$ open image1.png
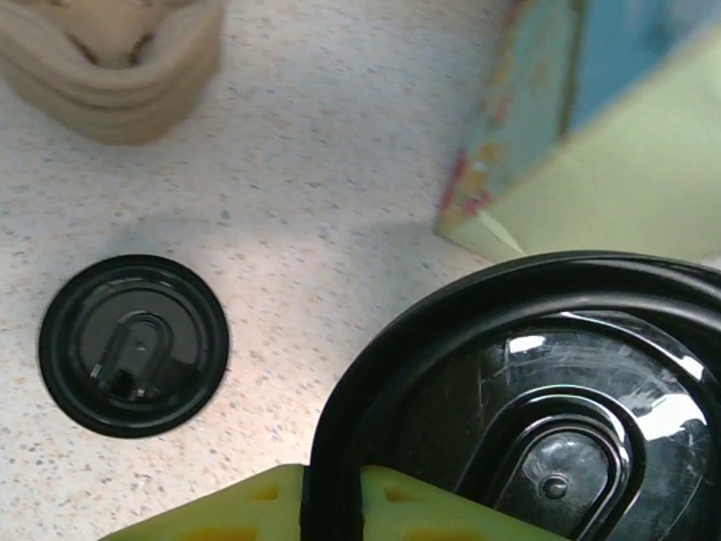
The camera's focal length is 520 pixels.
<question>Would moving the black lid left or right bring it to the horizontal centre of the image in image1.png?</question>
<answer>Right.</answer>
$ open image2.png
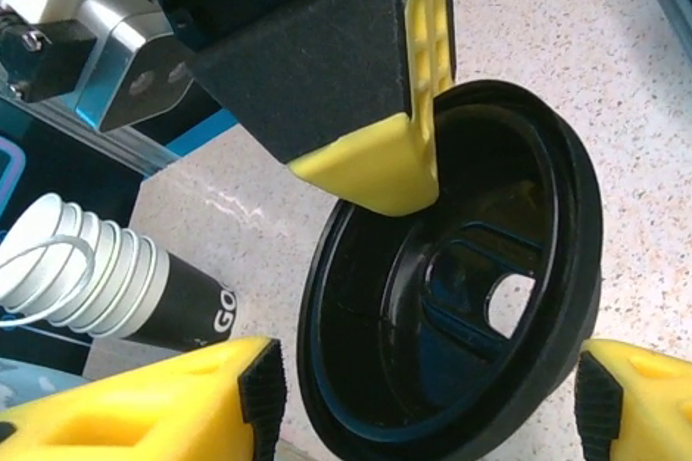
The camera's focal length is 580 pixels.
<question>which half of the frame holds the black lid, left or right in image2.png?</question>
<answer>Right.</answer>
